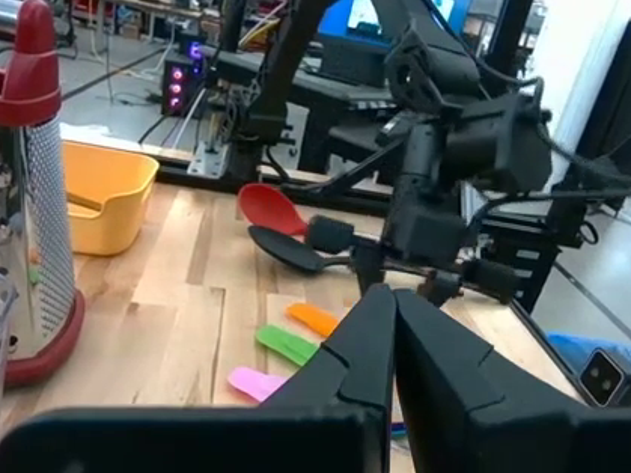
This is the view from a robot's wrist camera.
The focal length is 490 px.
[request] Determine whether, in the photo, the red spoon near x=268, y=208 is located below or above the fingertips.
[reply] above
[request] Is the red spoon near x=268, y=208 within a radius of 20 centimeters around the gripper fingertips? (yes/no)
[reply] no
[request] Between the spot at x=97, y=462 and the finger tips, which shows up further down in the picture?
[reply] the spot at x=97, y=462
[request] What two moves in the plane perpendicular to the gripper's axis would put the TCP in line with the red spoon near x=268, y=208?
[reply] 9.9 centimeters to the left; 11.6 centimeters down
